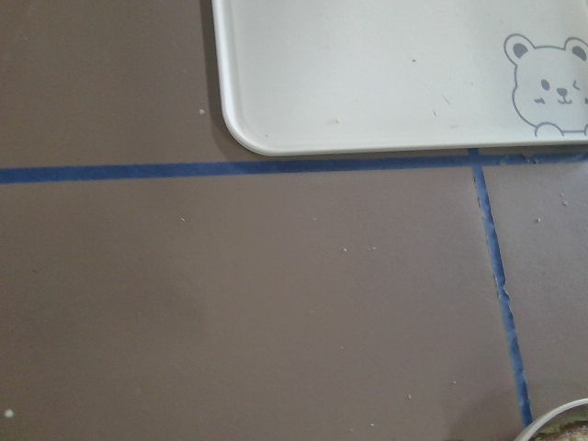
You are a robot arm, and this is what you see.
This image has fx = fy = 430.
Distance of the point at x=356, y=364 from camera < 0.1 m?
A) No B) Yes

A)

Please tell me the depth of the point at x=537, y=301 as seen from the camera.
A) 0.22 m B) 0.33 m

B)

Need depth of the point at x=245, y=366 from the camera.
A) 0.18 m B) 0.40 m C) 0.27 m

C)

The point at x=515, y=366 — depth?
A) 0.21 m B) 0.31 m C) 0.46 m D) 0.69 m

B)

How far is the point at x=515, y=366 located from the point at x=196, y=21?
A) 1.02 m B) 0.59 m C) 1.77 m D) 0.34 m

D)

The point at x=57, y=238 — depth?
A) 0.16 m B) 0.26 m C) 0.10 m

B)

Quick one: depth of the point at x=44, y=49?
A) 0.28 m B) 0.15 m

A)

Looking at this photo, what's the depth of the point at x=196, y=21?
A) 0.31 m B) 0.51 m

A)

